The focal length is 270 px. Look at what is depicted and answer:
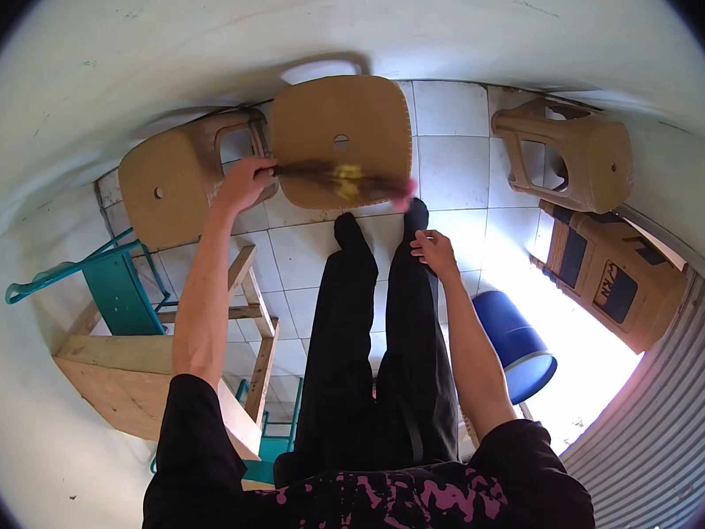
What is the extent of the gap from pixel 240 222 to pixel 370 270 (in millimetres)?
566

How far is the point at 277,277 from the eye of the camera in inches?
45.05

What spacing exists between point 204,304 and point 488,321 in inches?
42.17

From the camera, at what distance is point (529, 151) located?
878 mm

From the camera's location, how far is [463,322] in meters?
0.41

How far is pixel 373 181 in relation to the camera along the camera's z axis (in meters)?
0.51

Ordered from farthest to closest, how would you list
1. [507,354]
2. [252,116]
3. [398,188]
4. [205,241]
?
[507,354] → [252,116] → [398,188] → [205,241]

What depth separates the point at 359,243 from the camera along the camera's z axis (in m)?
1.01

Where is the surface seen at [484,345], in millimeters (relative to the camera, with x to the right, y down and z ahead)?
(205, 125, 371)

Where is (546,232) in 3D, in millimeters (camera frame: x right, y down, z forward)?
(868, -151, 978)

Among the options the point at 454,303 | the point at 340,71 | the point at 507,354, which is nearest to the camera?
the point at 454,303

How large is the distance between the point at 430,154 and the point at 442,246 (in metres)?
0.51

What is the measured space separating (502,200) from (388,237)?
0.51m

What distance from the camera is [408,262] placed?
3.082ft

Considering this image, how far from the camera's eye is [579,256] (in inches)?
29.98

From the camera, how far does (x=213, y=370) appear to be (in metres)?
0.30

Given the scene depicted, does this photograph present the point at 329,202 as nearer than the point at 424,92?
Yes

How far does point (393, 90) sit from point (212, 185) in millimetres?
417

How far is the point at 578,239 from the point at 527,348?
465 millimetres

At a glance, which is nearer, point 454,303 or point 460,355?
point 460,355

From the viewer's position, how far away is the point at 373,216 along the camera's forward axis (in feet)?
3.43

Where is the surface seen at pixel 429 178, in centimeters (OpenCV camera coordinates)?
(28.5, -32.2, 94.5)

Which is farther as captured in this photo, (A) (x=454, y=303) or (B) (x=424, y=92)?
(B) (x=424, y=92)
